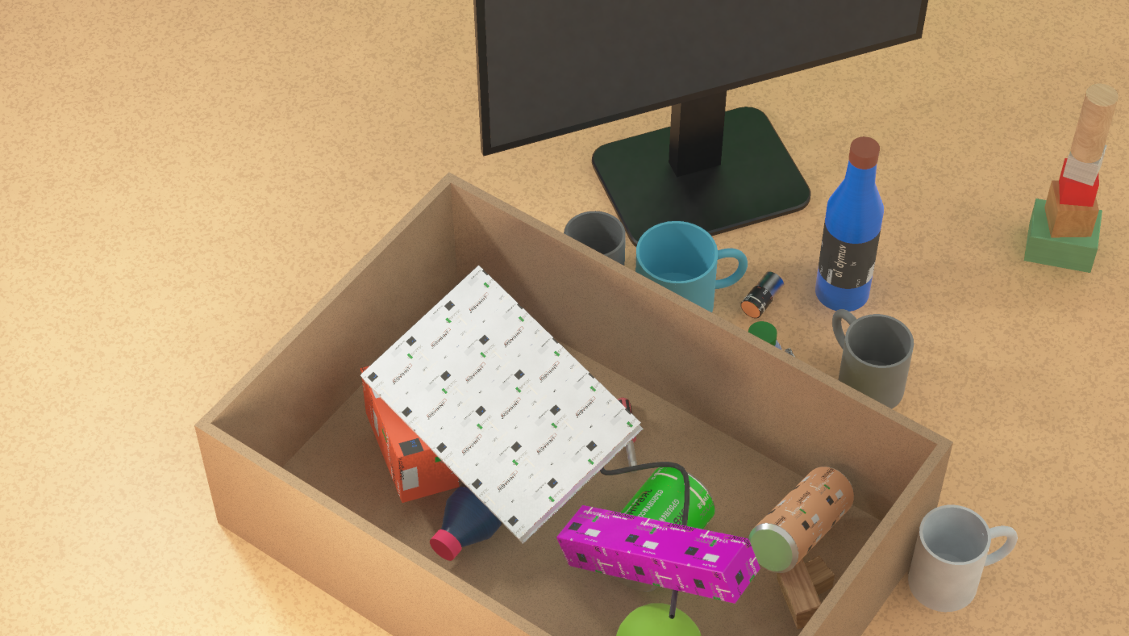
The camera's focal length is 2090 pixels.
Prompt: Work out how far the block at pixel (799, 594) is from the camera's viewpoint. Give it in metres.
Response: 2.00

Prompt: I need to know if the book at pixel (502, 403) is closer than 4.4 m to the camera.
Response: Yes

Prompt: How do the point at (340, 91) and the point at (774, 399) compare, which is closer to the camera?
Response: point at (774, 399)

Prompt: ok so the box at pixel (659, 553) and the point at (807, 156), which one is further away from the camera in this shot
Response: point at (807, 156)

